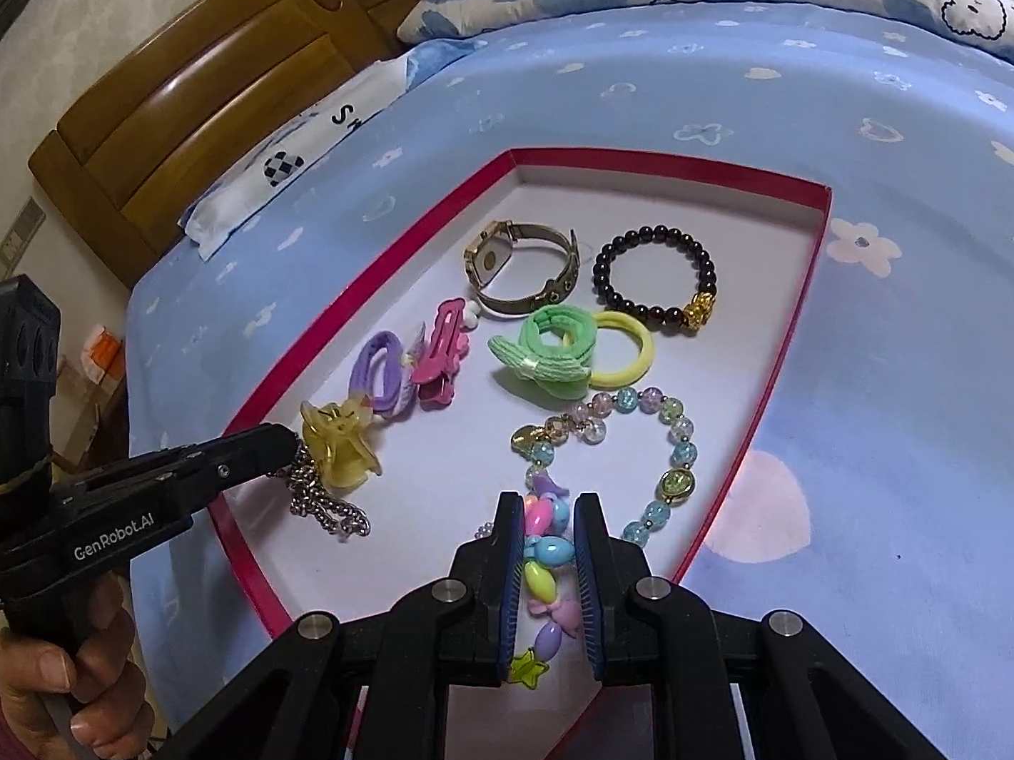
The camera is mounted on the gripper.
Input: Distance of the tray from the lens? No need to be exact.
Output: ~171 mm.
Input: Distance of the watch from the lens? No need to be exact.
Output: ~224 mm.
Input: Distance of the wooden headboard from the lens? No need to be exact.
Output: ~746 mm.
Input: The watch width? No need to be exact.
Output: ~58 mm.
